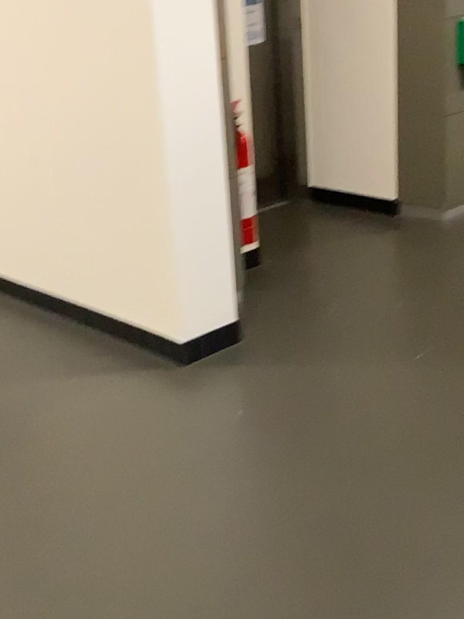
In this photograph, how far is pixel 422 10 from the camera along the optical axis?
482 cm

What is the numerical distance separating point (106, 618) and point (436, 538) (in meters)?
0.87

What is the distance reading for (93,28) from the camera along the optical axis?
333 cm

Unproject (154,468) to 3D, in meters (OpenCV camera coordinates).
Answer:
(-0.24, 0.49, 2.93)

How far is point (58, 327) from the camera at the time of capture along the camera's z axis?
161 inches

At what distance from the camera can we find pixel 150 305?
356 cm

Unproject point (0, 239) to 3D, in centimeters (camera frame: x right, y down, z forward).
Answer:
(-106, -32, 428)

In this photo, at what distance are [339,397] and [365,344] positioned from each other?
0.49 metres

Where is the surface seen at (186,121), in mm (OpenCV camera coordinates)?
(-169, -690, 3390)

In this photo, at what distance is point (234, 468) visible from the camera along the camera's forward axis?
291 cm

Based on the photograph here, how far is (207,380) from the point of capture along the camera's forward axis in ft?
11.5

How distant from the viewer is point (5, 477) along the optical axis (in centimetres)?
293

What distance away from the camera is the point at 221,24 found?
4.26 meters

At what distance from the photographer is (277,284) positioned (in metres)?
4.48
